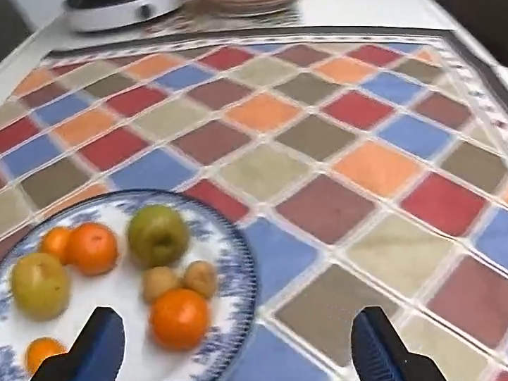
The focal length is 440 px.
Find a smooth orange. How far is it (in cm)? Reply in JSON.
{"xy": [178, 317], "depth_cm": 25.9}
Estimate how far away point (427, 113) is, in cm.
46.6
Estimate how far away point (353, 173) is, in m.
0.396
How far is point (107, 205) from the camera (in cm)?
37.5
